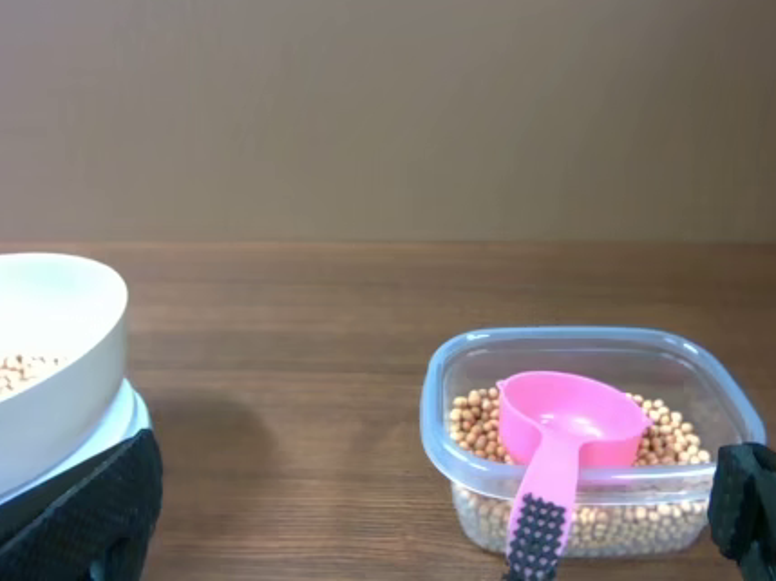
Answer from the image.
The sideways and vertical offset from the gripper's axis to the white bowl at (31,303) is 25.8 cm to the left and 10.5 cm down.
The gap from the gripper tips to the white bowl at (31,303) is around 36.8 cm.
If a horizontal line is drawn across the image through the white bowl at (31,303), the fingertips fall below it.
